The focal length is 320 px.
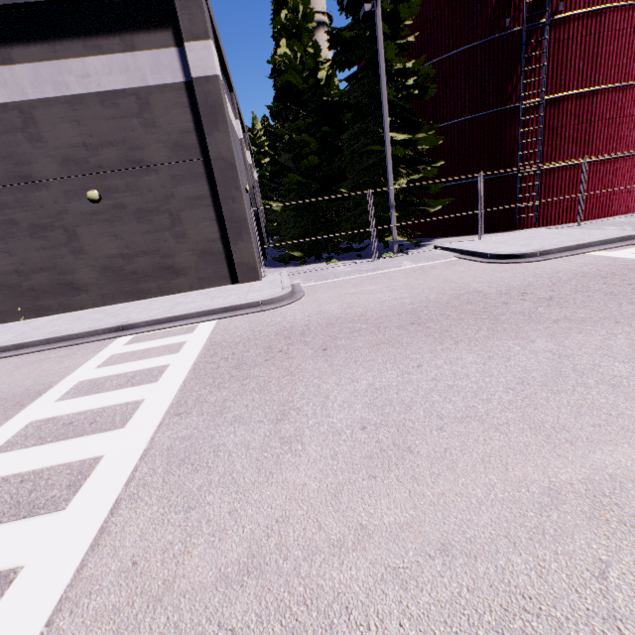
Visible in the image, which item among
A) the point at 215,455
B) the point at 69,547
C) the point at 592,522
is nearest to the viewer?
the point at 592,522

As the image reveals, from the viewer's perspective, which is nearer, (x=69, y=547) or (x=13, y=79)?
(x=69, y=547)

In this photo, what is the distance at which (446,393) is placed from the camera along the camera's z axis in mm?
4289

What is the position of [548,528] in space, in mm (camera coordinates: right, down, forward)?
(1771, 1619, 2438)

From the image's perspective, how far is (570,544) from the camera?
2.31m

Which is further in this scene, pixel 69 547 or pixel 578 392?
pixel 578 392

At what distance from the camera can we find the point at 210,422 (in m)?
4.48

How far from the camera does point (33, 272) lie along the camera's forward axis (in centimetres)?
1248

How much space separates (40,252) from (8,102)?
506 cm

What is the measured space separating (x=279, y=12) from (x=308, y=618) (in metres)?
29.0

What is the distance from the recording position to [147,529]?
296cm

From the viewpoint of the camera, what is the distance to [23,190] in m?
11.7

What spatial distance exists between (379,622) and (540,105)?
20620 millimetres

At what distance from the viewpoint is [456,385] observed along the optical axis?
4430mm

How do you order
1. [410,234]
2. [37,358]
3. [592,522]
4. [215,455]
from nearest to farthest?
[592,522], [215,455], [37,358], [410,234]

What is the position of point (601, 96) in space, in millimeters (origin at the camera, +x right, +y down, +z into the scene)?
(13486, -10473, 15062)

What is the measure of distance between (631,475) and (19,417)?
8.35 m

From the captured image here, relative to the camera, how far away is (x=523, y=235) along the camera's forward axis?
47.3 feet

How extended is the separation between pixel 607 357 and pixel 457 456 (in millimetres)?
3122

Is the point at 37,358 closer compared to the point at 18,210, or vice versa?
the point at 37,358

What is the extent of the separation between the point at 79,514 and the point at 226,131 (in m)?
12.4

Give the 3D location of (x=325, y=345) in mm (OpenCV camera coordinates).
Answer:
(172, 575, 6457)

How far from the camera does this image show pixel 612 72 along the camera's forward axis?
14.8 meters
